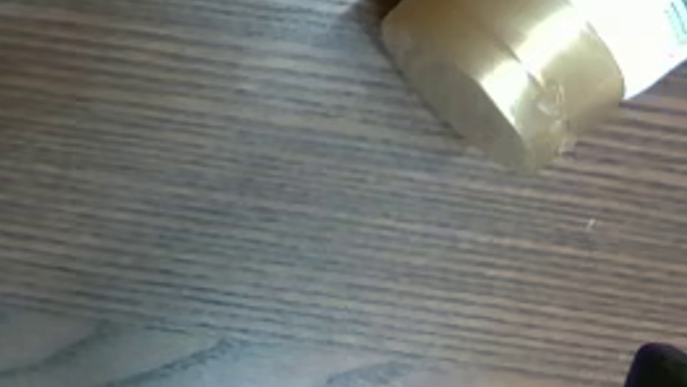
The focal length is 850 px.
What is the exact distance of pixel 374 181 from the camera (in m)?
0.231

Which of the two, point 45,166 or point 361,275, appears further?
point 361,275

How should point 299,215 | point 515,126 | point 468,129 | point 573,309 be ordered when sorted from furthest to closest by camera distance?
point 573,309 → point 299,215 → point 468,129 → point 515,126

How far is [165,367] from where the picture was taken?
0.236 meters

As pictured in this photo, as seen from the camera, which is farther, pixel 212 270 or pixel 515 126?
pixel 212 270

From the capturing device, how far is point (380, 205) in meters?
0.233

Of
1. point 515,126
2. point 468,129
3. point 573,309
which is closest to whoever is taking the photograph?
point 515,126

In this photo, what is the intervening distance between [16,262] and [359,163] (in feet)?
0.313

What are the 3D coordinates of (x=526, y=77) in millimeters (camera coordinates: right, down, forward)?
(36, -24, 180)

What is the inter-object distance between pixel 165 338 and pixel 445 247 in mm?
79

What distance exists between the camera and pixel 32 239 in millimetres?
219

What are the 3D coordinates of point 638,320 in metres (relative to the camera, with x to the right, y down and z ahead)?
(0.077, 0.033, 0.256)

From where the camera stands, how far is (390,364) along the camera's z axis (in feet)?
0.810

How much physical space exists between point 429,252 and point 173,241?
6.8 centimetres

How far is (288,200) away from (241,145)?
0.019m

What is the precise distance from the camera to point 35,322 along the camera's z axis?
0.741 ft

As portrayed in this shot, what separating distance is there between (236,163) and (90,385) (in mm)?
75

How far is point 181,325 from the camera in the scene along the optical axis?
23.3cm

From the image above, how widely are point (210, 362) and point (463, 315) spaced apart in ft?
0.229

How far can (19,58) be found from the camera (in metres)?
0.205

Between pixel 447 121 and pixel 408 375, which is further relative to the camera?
pixel 408 375

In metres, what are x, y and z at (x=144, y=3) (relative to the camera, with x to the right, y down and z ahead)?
(-0.050, -0.048, 0.208)

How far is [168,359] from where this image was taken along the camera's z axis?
0.235m
